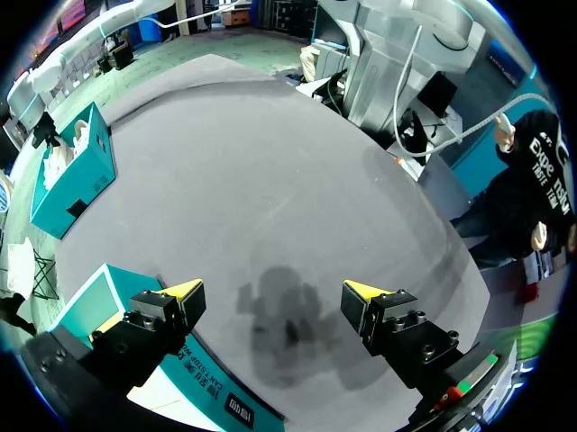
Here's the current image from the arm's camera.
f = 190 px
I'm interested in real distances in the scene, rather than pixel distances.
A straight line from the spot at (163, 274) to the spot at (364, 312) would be 33.9 cm long.
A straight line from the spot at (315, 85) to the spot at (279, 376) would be 125.2 cm long.
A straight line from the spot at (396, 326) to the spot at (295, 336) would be 26.4 cm long.
